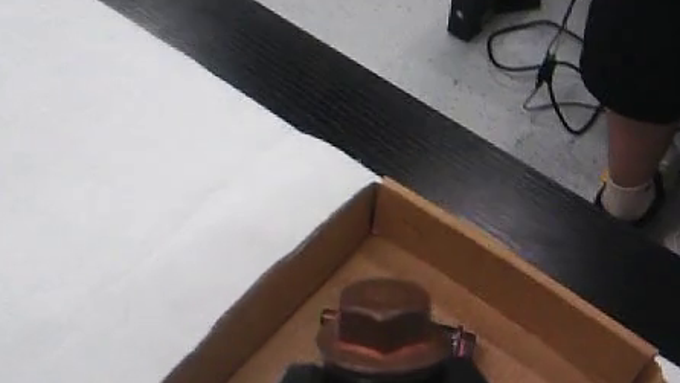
### the copper bolt seen at x=383, y=331 broader than 40 mm
Write 1 for yes and 0 for no.
0

### Estimate, in the real 3D scene, the distance from the cardboard box seen at x=577, y=377 to the copper bolt seen at x=383, y=331. No need to be exact.
It's about 263 mm.

### What's the distance from my viewpoint to the copper bolt seen at x=383, y=331? No need to be exact.
Close to 105 mm.

### How far off is the cardboard box seen at x=577, y=377 from whoever took this picture? No need to be exact.
344 mm from the camera.

